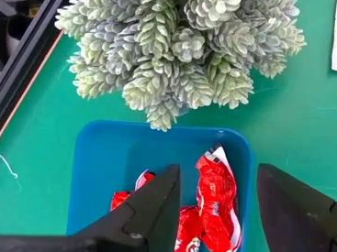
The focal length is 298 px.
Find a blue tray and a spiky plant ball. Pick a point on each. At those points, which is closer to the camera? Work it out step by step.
Blue tray: pixel (91, 179), depth ≈ 23.1 cm
Spiky plant ball: pixel (183, 28), depth ≈ 15.7 cm
Depths: 15.7 < 23.1
Answer: spiky plant ball
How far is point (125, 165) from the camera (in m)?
0.275
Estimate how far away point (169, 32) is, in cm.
15.2
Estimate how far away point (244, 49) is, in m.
0.148
